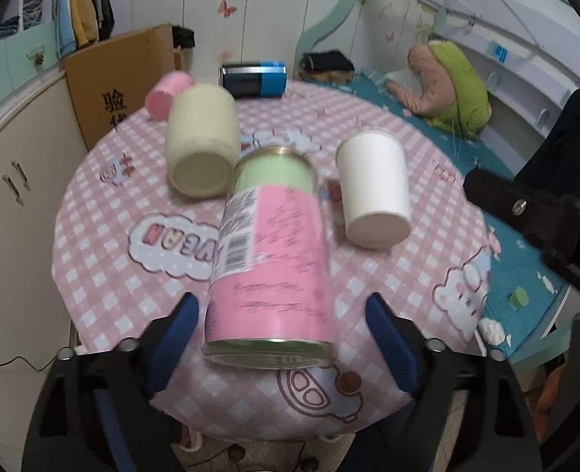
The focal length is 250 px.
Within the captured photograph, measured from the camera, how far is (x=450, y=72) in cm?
97.3

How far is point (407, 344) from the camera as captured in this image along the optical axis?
7.2 cm

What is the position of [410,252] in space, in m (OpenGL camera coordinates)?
(0.112, -0.015, -0.208)

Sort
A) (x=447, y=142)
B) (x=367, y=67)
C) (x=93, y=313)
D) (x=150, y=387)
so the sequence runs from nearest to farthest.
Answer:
(x=150, y=387) → (x=93, y=313) → (x=447, y=142) → (x=367, y=67)

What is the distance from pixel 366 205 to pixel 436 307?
10.8 cm

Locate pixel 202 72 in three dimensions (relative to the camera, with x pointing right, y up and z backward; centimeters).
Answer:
(-58.2, 110.0, -129.7)

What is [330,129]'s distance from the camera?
1.080ft

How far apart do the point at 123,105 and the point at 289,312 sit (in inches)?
43.45

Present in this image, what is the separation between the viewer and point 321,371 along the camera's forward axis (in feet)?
0.456

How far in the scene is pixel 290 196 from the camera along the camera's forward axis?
12.6cm

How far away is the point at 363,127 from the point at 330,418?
1.251ft

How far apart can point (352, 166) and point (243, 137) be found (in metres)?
0.162

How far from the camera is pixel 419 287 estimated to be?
0.185 m

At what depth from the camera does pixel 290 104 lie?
0.372 metres

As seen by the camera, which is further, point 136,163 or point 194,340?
point 136,163

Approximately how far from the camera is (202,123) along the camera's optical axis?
0.177 meters

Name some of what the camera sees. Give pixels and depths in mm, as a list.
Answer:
- dark blue can [254, 79]: 336 mm
- cream cup [202, 140]: 169 mm
- cardboard box [115, 80]: 629 mm
- pink-and-green can [274, 259]: 100 mm
- round checked table [115, 259]: 164 mm
- pink cup [166, 94]: 273 mm

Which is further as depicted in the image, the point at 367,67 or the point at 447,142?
the point at 367,67
